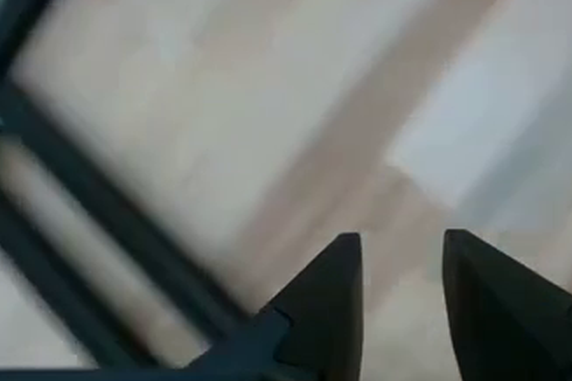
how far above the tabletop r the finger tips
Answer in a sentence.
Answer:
The tips are 6.4 inches up.
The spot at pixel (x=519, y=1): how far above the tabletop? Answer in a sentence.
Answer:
It's 0.0 inches up.
